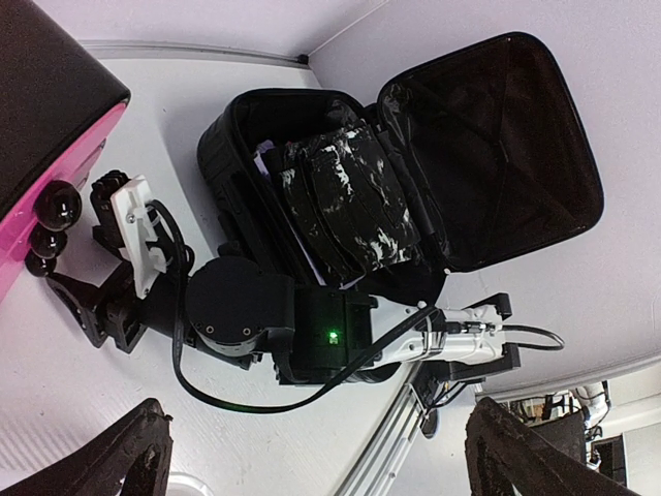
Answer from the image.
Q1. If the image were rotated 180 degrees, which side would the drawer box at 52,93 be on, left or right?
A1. right

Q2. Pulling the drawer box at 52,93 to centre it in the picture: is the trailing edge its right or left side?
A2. left

